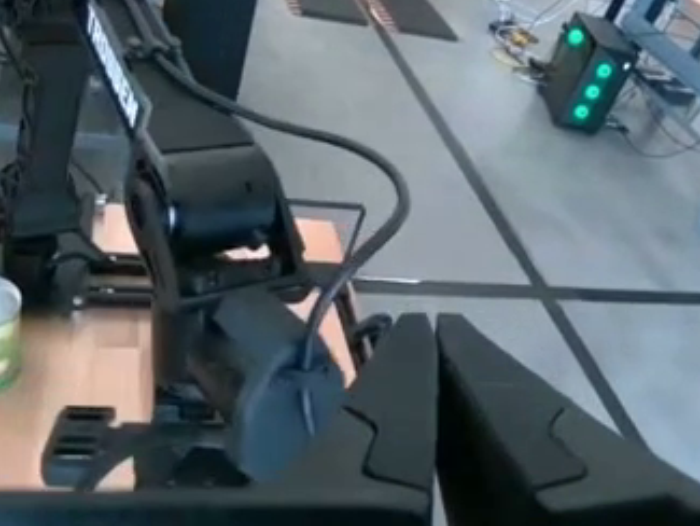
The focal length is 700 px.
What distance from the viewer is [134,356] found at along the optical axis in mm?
776

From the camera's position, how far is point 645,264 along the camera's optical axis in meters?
2.961

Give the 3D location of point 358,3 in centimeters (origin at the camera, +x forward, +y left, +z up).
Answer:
(448.0, -5.7, 169.8)

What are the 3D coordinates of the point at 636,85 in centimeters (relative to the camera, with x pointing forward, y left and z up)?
(420.0, -175.9, 109.2)

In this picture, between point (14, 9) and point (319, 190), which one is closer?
point (14, 9)

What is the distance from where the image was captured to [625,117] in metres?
4.175

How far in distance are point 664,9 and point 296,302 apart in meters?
4.281

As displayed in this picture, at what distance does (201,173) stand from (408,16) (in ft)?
14.805

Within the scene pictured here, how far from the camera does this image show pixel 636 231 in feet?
10.366

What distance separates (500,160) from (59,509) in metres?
3.439

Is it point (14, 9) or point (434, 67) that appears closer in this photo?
point (14, 9)

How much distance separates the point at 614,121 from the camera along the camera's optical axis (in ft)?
13.479

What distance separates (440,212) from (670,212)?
4.407 feet

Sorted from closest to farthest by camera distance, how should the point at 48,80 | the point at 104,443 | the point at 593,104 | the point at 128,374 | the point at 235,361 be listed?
the point at 235,361 < the point at 104,443 < the point at 48,80 < the point at 128,374 < the point at 593,104

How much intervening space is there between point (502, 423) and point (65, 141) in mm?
638

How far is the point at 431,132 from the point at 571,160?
780mm

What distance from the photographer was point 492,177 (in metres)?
3.188

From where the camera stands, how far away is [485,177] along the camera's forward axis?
10.417ft

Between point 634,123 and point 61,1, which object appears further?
point 634,123

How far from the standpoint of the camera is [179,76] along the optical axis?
39.3 centimetres

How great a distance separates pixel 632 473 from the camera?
2.42 inches

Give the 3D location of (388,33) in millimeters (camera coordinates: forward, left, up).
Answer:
(4221, -239, 1411)

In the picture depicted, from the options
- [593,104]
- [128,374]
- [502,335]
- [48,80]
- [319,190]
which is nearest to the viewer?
[48,80]
